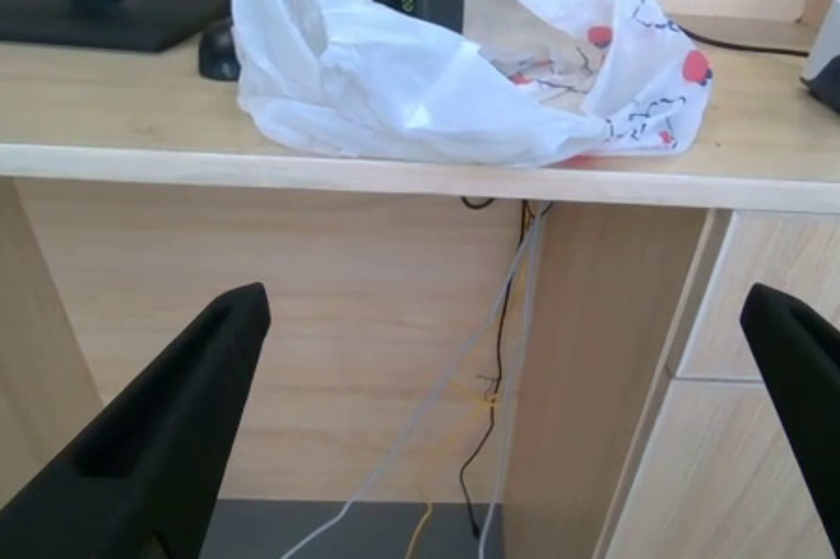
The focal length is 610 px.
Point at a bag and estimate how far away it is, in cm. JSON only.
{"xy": [367, 83], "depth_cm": 23.8}
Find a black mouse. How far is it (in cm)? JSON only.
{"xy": [217, 53], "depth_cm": 42.5}
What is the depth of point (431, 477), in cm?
117.9
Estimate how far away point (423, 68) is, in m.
0.23
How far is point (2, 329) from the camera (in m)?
0.82
